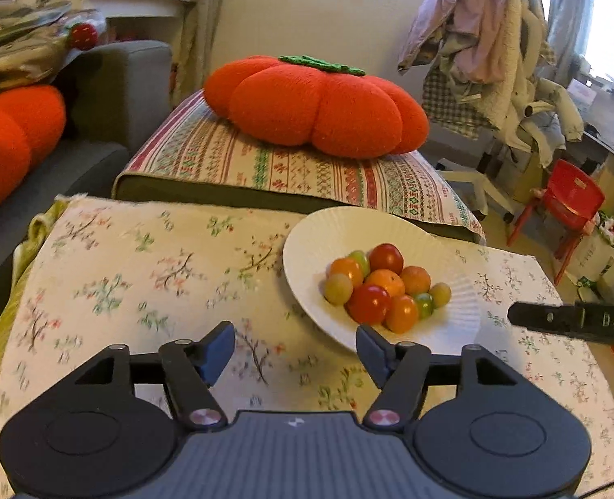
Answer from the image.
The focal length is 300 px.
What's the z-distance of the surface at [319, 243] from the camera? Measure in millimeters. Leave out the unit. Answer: 315
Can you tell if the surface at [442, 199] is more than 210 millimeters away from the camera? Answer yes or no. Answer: yes
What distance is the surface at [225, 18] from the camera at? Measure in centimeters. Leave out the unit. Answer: 140.4
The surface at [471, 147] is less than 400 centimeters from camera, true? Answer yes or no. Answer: yes
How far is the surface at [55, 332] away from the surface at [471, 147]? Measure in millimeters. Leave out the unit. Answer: 2280
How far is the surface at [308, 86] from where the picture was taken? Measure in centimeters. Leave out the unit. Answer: 34.6
